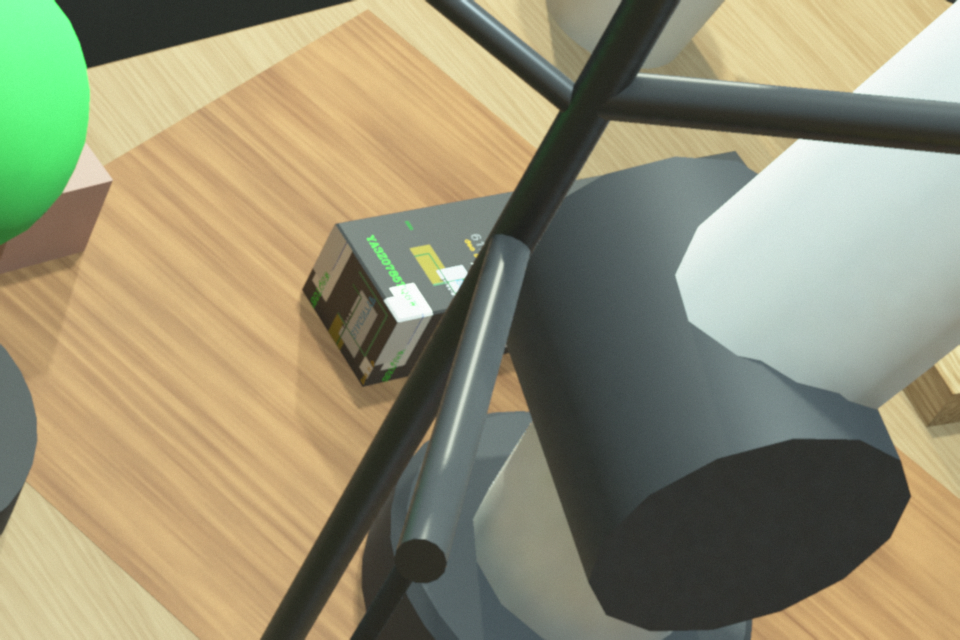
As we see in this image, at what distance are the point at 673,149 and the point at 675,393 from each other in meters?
0.341

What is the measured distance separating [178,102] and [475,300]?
477 millimetres

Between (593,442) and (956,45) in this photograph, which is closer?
(956,45)

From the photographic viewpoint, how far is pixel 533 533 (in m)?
0.758

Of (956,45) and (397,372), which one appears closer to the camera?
(956,45)

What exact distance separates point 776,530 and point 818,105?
0.280 metres

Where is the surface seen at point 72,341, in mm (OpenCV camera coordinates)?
(-135, 7, 828)

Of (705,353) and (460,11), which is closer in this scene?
(460,11)

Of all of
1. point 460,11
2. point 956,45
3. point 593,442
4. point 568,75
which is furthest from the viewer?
point 568,75

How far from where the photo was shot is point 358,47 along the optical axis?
984 millimetres

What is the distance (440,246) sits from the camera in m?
0.871

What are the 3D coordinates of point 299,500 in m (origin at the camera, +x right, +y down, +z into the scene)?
(-0.059, 0.059, 0.820)

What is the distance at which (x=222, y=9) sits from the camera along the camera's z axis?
4.275ft

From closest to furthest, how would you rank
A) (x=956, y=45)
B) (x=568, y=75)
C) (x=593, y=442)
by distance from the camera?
(x=956, y=45), (x=593, y=442), (x=568, y=75)

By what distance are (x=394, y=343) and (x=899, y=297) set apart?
0.745ft

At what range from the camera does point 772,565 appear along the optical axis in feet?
2.393

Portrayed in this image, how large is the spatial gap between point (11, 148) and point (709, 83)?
0.136 m

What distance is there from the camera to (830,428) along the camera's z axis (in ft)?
2.248

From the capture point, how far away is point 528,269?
29.20 inches

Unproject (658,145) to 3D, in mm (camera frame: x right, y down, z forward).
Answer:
(73, -71, 1016)

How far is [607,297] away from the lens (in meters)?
0.716

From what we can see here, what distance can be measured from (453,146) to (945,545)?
240mm

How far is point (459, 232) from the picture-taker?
87.9cm
